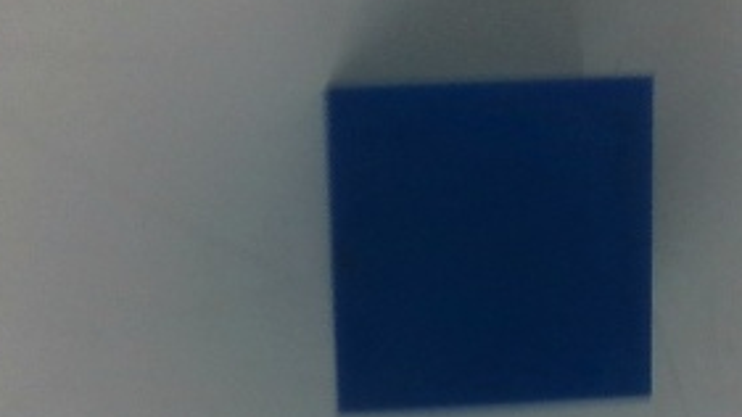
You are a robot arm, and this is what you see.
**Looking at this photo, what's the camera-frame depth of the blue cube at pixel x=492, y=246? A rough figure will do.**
7 inches

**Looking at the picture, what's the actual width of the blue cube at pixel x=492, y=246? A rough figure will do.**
2 inches

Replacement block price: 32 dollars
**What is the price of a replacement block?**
32 dollars

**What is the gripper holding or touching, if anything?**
No gripper is visible in the photo

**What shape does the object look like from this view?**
A square

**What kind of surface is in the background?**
It is a plain, pale grey or off-white surface.

